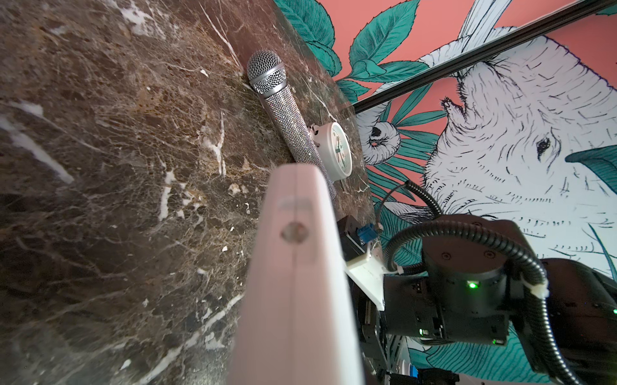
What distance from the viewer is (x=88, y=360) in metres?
0.119

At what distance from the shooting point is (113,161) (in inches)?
5.85

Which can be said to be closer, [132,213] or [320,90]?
[132,213]

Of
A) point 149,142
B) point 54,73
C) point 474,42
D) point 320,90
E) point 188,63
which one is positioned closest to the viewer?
point 54,73

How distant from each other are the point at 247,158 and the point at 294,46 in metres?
0.323

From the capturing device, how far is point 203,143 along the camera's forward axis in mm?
214

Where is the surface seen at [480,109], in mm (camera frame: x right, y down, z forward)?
(567, -226, 686)

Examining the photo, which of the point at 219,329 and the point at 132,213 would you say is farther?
the point at 219,329

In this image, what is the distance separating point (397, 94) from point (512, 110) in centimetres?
33.6

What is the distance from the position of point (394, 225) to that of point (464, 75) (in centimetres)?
52.7

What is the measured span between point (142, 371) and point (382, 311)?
0.208 metres

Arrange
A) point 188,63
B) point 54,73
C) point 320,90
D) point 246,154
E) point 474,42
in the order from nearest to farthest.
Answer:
point 54,73
point 188,63
point 246,154
point 320,90
point 474,42

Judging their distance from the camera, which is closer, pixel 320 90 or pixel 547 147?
pixel 320 90

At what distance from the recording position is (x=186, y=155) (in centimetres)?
19.6

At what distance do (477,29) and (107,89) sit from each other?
2.898 feet

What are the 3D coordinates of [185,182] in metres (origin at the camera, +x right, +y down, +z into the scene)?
(-0.102, -0.003, 0.189)

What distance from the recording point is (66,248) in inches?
4.78

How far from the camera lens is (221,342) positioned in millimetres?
185

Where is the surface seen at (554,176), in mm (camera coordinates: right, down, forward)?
(678, -21, 579)

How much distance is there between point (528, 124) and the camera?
0.620 meters

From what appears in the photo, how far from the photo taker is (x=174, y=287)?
163 mm

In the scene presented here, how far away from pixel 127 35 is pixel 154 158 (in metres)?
0.097

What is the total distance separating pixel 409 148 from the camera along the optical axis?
0.782 metres
